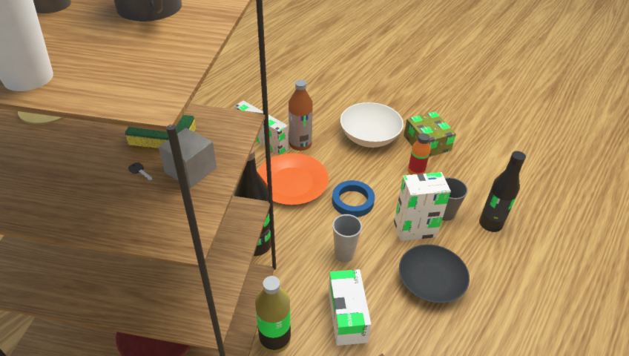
- Give me the range from the camera to the point at column 446, row 266. Answer in inches.
- About 46.0 in.
- Depth reading at the cube at column 193, row 156, in inches?
- About 27.3 in.
- Which is at less depth: the bottle at column 273, row 316 or the cup at column 346, row 242?
- The bottle.
- Give the 3D distance separating the point at column 446, row 266 and the bowl at column 434, row 273. Answer in inches.
- About 1.4 in.
- Estimate how far from the lens the bowl at column 434, row 273 is. Answer in inches.
- About 45.7 in.
- Which of the two, the point at column 228, row 341 or the point at column 84, row 77, is further from the camera?
- The point at column 228, row 341.
- What's the distance to the point at column 450, row 253 from the camera position, in inches?
- About 46.1 in.
- Give me the range from the camera to the point at column 148, row 262. Answer in inches.
- About 35.2 in.
